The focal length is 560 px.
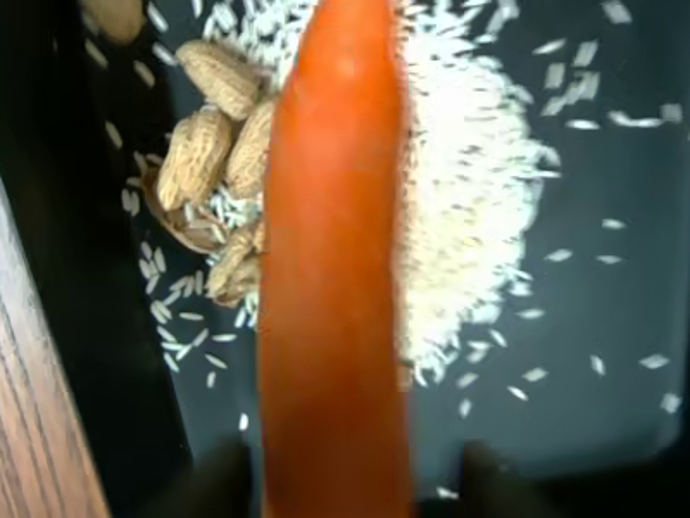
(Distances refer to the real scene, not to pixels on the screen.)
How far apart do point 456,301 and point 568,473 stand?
0.083 m

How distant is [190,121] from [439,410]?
4.61 inches

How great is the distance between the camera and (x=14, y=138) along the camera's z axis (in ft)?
0.399

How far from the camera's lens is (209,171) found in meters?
0.144

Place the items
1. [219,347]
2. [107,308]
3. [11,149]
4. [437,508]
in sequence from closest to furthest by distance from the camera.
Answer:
1. [11,149]
2. [107,308]
3. [219,347]
4. [437,508]

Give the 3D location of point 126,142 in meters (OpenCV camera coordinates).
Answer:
(-0.057, -0.030, 0.147)

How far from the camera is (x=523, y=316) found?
17.5cm

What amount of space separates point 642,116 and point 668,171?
1.9 centimetres

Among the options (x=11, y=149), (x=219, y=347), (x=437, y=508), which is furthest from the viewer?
(x=437, y=508)

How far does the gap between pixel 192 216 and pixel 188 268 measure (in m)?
0.016

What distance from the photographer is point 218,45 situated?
0.142 m

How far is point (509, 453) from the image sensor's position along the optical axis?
0.631 feet

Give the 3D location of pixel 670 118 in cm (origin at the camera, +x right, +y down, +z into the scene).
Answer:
(9.4, -4.1, 15.9)

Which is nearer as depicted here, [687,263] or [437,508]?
[687,263]

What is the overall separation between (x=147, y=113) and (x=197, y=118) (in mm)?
14

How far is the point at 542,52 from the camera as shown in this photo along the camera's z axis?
0.494 ft

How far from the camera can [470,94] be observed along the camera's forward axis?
0.152 metres

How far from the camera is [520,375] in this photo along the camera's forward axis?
0.182 m

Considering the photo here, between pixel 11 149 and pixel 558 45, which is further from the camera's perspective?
pixel 558 45

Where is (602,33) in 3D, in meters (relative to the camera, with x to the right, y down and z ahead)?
(0.070, -0.061, 0.150)

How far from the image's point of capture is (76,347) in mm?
130

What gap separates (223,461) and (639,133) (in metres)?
0.145
